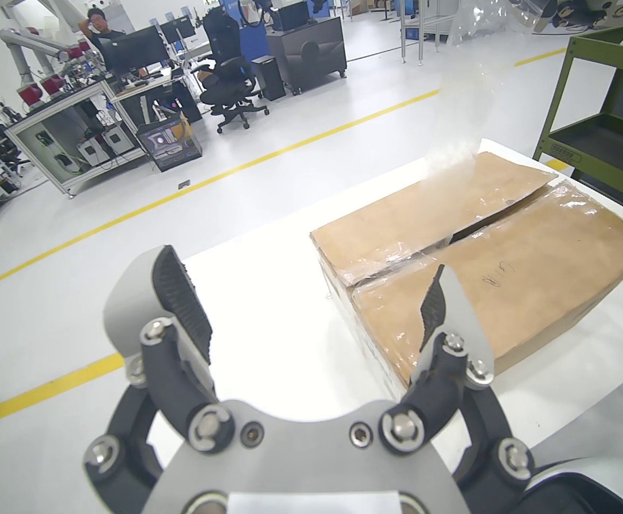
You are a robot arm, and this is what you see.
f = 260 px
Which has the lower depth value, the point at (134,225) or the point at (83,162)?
Comparing the point at (134,225) and the point at (83,162), the smaller distance from the camera belongs to the point at (134,225).
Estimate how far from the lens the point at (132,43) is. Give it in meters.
The point at (132,43) lies at roughly 2.41 meters from the camera.
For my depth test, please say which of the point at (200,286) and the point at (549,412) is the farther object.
Of the point at (200,286) and the point at (549,412), the one sitting further away is the point at (200,286).
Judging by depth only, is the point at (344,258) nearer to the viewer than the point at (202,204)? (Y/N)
Y
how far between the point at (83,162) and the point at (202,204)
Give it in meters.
Measured point to point, the point at (83,162) and the point at (202,204) are 1.94 meters apart.
